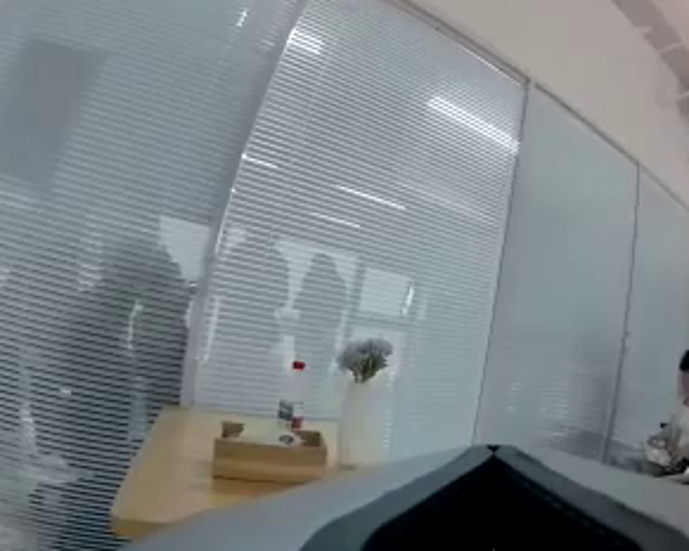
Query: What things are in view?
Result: Wooden table, wooden box, bottle, white vase with flowers, glass panels with blinds
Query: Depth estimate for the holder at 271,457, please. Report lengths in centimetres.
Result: 72 cm
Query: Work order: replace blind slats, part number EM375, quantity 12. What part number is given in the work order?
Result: The part number given is EM375.
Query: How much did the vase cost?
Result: Can't tell from the photo
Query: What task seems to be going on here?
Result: No clear task can be made out, as nothing is visibly being handled.
